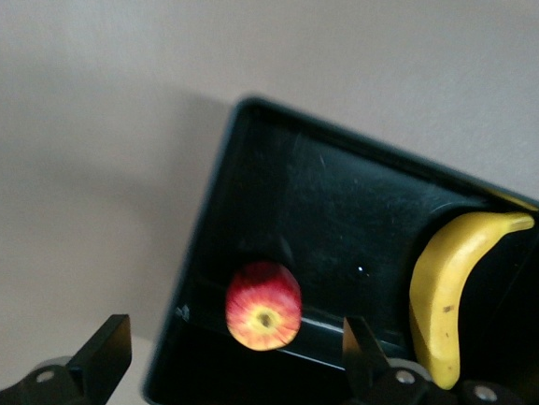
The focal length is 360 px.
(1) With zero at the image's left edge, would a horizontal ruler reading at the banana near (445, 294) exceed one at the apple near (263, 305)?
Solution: yes
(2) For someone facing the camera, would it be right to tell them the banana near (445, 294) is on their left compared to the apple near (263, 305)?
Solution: yes
